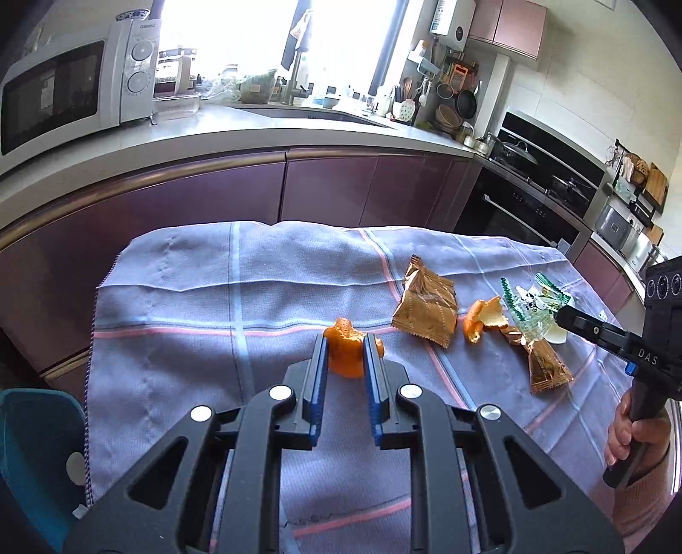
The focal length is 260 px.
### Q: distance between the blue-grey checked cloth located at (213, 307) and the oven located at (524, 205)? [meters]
1.686 meters

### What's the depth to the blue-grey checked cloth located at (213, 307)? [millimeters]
190 millimeters

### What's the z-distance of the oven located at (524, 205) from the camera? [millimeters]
1280 millimeters

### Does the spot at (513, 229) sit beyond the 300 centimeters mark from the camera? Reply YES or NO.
NO

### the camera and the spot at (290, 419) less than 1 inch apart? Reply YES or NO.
NO

